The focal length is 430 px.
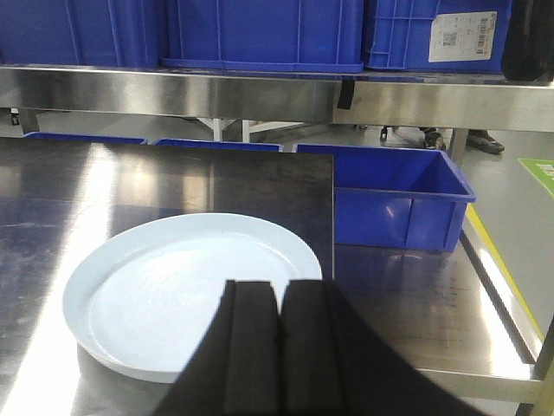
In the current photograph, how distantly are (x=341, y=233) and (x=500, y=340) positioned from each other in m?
0.41

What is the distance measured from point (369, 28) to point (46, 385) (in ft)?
2.18

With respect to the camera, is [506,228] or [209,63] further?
[506,228]

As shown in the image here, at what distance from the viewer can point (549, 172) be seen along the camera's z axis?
2091 mm

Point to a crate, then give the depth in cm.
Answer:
[398, 44], 69.8 cm

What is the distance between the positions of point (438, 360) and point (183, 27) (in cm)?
80.2

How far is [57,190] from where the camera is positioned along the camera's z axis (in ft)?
1.61

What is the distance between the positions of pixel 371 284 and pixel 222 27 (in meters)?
0.65

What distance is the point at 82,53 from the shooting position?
661 millimetres

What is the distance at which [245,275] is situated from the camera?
0.35m

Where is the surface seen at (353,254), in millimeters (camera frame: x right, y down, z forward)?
(192, 154, 1071)

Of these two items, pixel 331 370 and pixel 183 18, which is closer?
pixel 331 370

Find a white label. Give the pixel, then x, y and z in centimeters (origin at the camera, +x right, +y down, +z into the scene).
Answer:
(460, 36), at (29.1, -24.7, 68.2)

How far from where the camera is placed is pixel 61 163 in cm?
56.1

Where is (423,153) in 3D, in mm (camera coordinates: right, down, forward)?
(416, -111, 1218)

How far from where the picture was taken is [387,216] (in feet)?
3.43

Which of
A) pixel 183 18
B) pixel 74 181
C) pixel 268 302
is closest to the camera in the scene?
pixel 268 302

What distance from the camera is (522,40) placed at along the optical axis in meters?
0.64

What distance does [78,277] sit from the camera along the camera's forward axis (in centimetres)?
31.6
